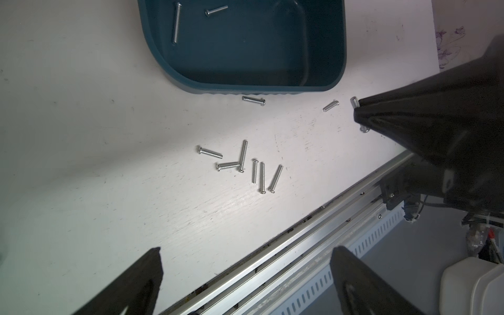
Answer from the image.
Operator: L/R offset to the short screw at (254, 165) from the tips?
Robot: 0.3 in right.
Operator: What is the forward (approach-axis) distance from the jaw tips to the short screw at (254, 165)?
Robot: 6.5 in.
